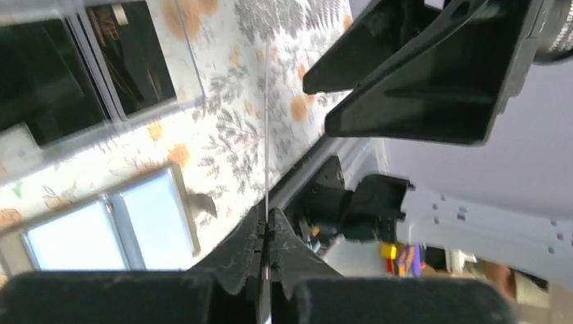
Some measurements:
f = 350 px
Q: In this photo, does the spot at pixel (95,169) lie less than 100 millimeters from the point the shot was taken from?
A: No
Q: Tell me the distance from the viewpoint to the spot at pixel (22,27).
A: 238 millimeters
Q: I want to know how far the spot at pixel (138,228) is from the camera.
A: 312 millimeters
